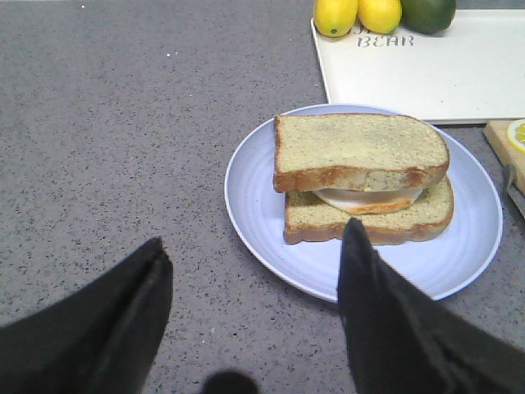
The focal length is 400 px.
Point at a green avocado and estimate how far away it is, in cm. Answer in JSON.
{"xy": [429, 16], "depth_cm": 55.2}
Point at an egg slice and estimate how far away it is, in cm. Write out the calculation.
Pixel: (356, 203)
Opposite edges: (324, 201), (415, 200)
Span in the image = √((415 − 324)² + (201 − 200)²) = 91 px
True span ≈ 7.4 cm
Depth = focal length × true span / span in the image = 400 × 7.4 / 91 = 32.5 cm
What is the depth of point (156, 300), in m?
0.100
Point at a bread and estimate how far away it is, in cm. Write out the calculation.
Pixel: (367, 152)
Opposite edges: (275, 152), (447, 151)
Span in the image = √((447 − 275)² + (152 − 151)²) = 172 px
True span ≈ 13.9 cm
Depth = focal length × true span / span in the image = 400 × 13.9 / 172 = 32.3 cm
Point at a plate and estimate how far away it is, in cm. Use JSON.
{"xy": [441, 264], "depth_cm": 31.7}
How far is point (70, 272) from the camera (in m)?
0.321
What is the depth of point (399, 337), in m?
0.082
